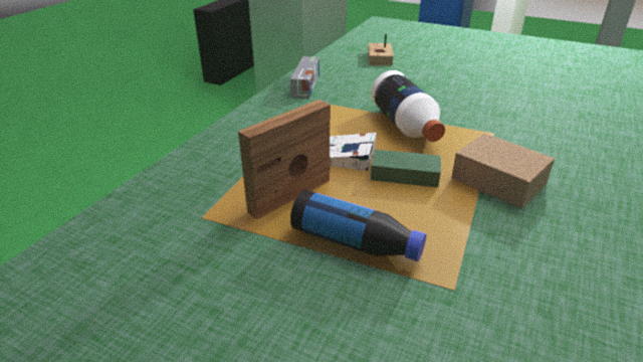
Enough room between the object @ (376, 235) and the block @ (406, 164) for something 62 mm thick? Yep.
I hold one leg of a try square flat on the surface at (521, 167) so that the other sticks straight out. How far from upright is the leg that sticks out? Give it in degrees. Approx. 0°.
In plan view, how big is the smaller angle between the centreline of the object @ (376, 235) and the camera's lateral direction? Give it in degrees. Approx. 27°.
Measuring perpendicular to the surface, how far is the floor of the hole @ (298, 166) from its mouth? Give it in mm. Approx. 17 mm.
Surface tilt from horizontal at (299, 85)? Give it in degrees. Approx. 90°.
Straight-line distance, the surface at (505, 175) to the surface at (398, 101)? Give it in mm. Approx. 208 mm.
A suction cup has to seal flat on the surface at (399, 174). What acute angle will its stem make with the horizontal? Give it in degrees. Approx. 0°.
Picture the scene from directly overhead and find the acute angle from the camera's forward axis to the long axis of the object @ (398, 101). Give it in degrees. Approx. 18°.
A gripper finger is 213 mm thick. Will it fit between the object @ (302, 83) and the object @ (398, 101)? Nope.
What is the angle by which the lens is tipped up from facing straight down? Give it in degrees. Approx. 56°.
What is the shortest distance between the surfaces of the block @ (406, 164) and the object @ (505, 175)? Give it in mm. Approx. 17 mm.
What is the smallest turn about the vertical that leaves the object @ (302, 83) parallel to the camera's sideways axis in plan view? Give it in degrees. Approx. 81°.
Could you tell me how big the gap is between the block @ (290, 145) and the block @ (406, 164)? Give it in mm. Approx. 54 mm.
